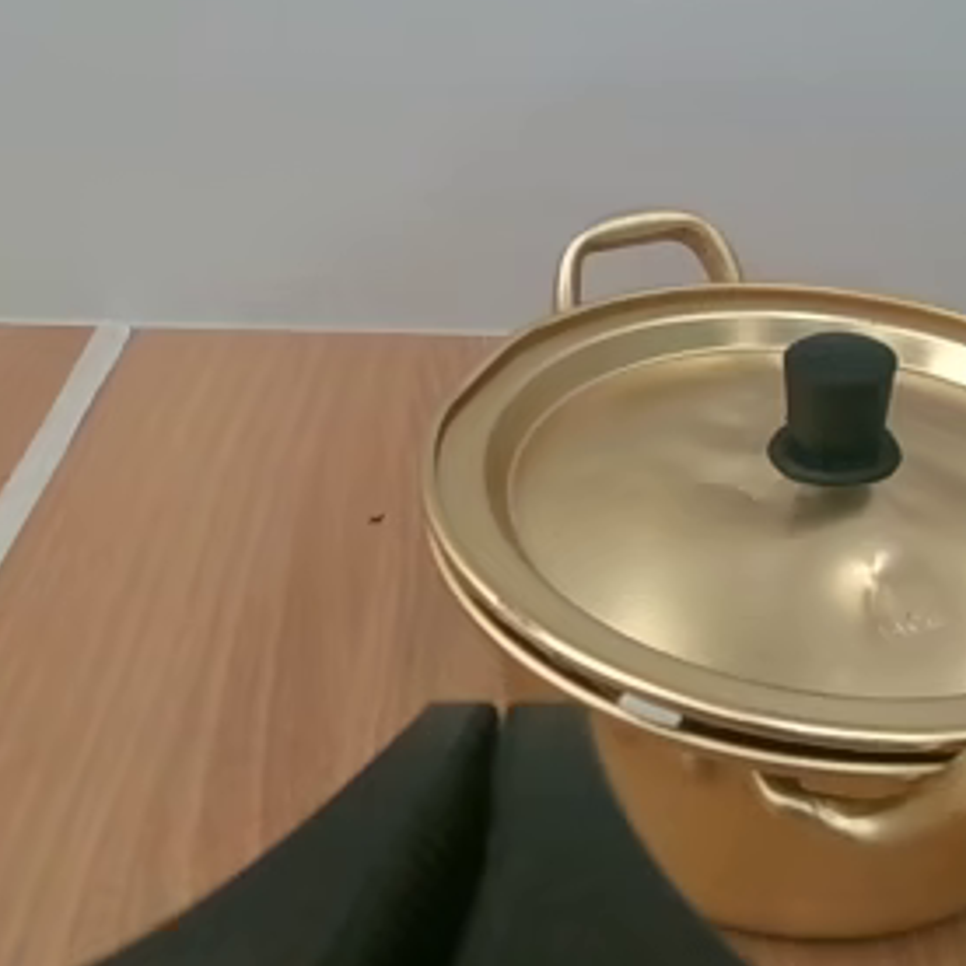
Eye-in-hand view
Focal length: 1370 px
Operator: If a spotlight crossed the photo starting at the left edge, would it light the black knob before or after lighting the centre?
Robot: after
Operator: Moving the gold pot at (855, 638) the greatest distance sideways to touch a side border, which border, right or left, would it touch?
Robot: left
Operator: If you covered the left half of this photo with your hand, would most of the black knob still be visible?
Robot: yes
